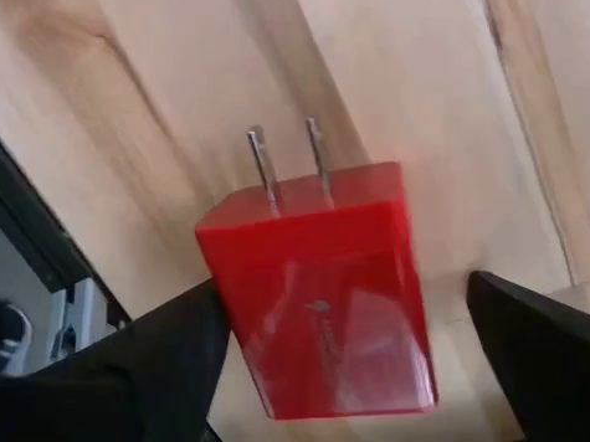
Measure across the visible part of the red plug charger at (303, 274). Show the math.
Real size: about 4.0 cm
Endpoints: (218, 288), (414, 257)
Apparent size = sqrt((414 - 218)^2 + (288 - 257)^2) = 198 px
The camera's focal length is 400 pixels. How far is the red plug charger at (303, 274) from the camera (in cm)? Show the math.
Distance from the camera = focal length * real size / apparent size = 400 * 4.0 / 198 = 8.1 cm
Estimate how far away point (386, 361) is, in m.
0.084
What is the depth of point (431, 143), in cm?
8.6
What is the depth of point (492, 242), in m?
0.093
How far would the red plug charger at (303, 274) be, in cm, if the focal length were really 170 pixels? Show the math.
Distance from the camera = focal length * real size / apparent size = 170 * 4.0 / 198 = 3.4 cm
